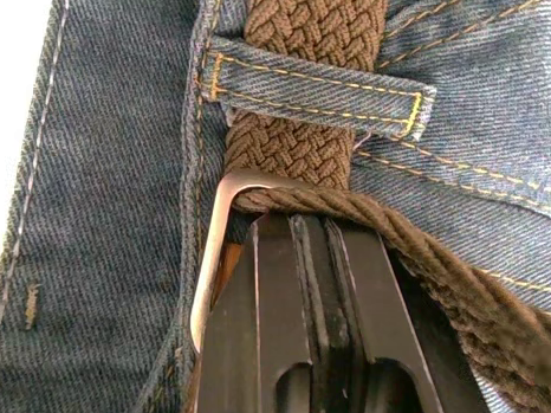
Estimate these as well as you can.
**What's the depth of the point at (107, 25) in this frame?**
About 3.8 in.

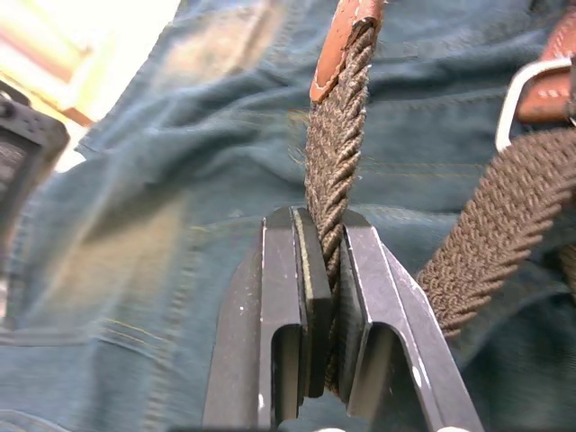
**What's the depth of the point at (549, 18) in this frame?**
About 7.1 in.

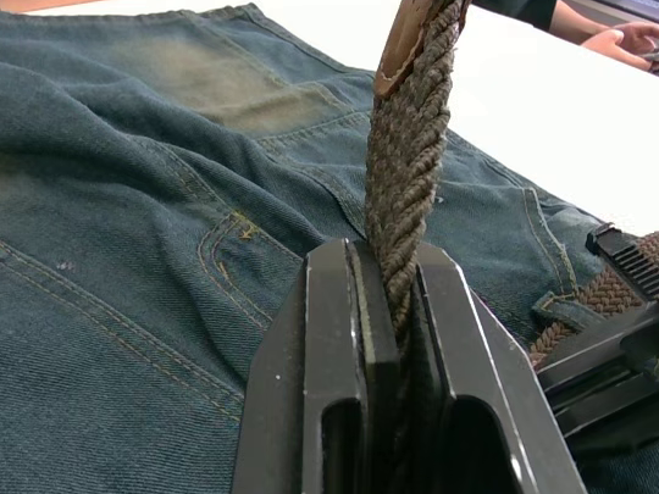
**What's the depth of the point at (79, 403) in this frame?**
About 7.1 in.

